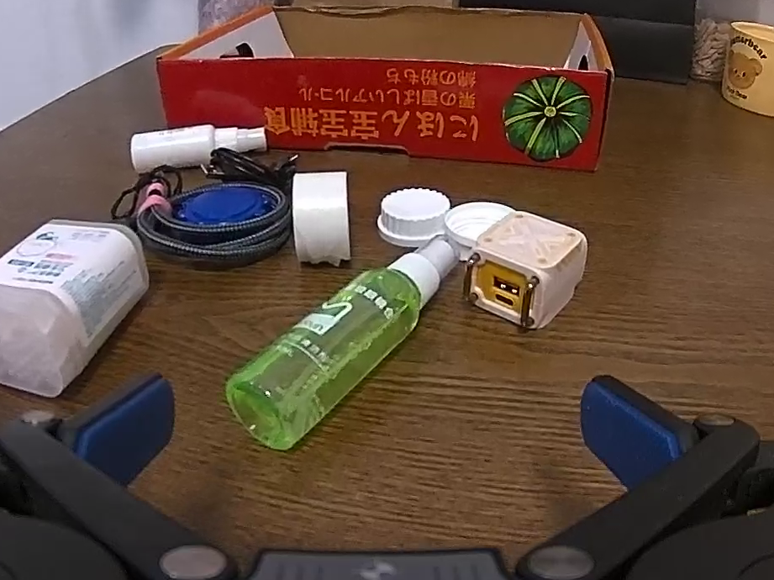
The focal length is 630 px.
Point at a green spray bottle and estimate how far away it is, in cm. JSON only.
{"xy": [286, 389], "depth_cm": 20.4}
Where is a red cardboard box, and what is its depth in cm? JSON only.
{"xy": [497, 86], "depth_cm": 39.5}
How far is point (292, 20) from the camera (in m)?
0.64
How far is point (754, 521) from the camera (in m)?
0.06
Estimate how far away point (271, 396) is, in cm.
20.1
